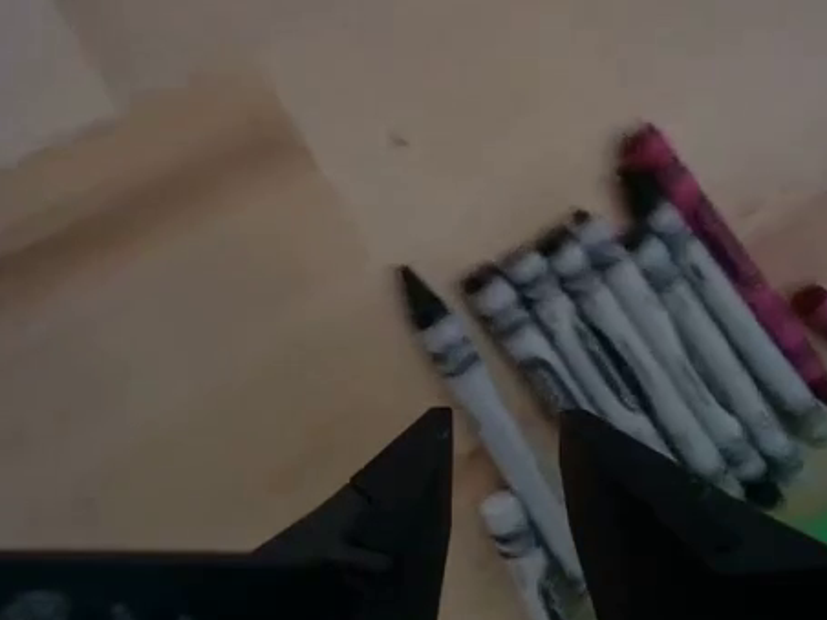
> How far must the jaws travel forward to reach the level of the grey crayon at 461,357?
20mm
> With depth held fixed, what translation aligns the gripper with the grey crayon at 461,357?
left by 9mm, up by 8mm
